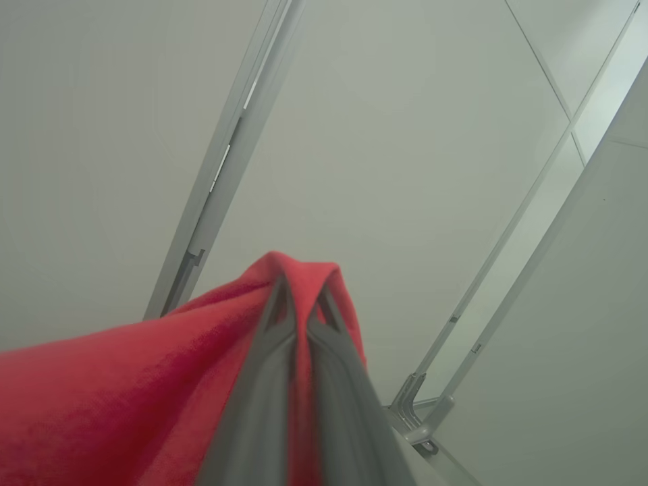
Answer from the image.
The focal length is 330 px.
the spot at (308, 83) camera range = 22.8 inches
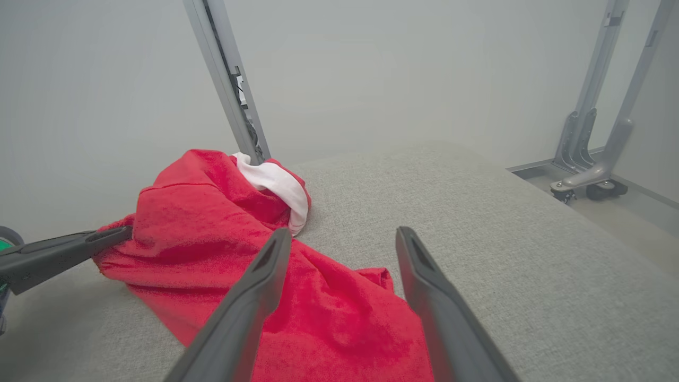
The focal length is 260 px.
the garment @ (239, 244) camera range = 7.6 inches
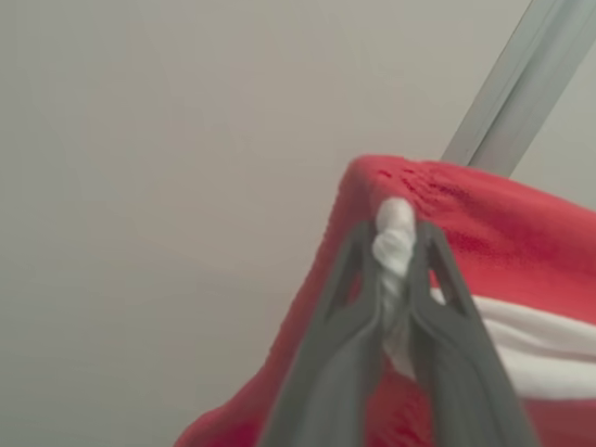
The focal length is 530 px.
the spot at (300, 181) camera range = 15.2 inches
